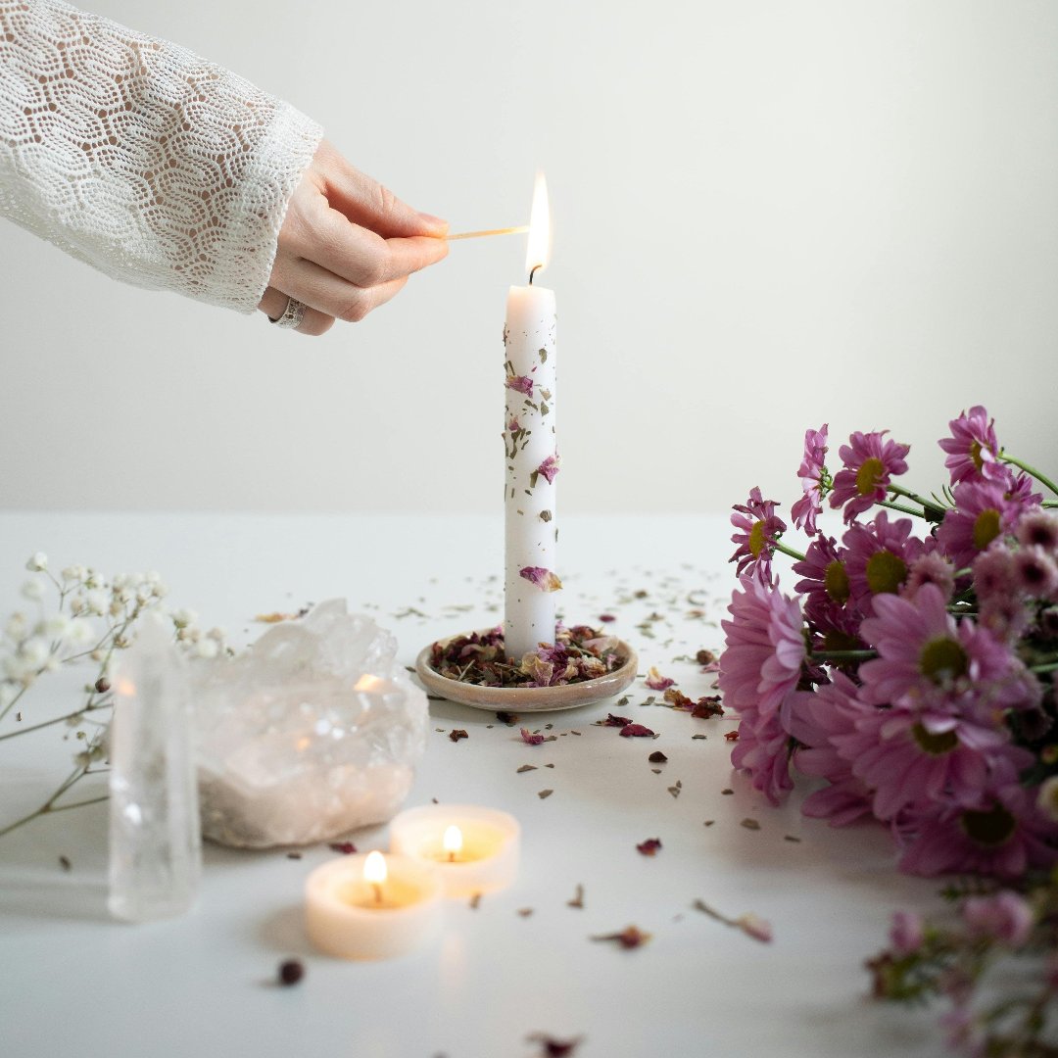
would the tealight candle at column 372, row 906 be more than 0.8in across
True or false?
True

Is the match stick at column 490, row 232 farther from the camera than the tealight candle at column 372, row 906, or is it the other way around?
The match stick

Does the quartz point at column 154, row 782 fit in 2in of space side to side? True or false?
True

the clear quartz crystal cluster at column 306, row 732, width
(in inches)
2.8in

